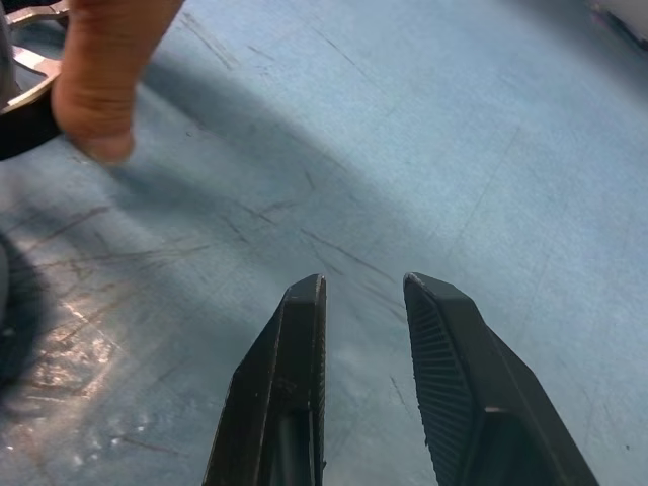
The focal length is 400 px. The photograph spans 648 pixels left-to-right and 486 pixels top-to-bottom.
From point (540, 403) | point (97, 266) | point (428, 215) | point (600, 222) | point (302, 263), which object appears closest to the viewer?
point (540, 403)

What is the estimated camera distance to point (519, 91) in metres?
0.277

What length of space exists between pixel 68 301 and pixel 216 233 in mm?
53

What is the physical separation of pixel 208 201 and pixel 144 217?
2.4 cm

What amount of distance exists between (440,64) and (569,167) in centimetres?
10.5

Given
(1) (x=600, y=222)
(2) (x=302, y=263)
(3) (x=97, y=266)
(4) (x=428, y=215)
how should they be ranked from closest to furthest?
1. (3) (x=97, y=266)
2. (2) (x=302, y=263)
3. (4) (x=428, y=215)
4. (1) (x=600, y=222)

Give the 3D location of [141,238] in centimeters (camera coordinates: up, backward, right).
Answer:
(0.3, -14.1, -6.4)

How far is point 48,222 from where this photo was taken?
0.134 m

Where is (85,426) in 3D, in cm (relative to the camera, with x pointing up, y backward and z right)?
(-5.0, -11.1, -6.6)

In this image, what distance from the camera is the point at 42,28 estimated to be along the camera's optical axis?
6.53 inches

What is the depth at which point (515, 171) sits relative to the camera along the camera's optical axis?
232mm

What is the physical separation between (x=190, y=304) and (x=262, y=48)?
0.148 meters

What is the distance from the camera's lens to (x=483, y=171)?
222mm

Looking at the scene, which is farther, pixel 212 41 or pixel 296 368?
pixel 212 41

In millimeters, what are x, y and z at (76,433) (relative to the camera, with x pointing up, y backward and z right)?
(-51, -109, -67)

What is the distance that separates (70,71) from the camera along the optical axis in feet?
0.349

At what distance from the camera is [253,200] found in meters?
0.165

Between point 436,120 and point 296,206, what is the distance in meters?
0.113

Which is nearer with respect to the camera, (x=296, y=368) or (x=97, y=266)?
(x=296, y=368)

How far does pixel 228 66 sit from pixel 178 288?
0.122 metres

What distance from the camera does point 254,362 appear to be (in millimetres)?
68

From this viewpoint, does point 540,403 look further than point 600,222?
No

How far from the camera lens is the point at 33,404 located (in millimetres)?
110
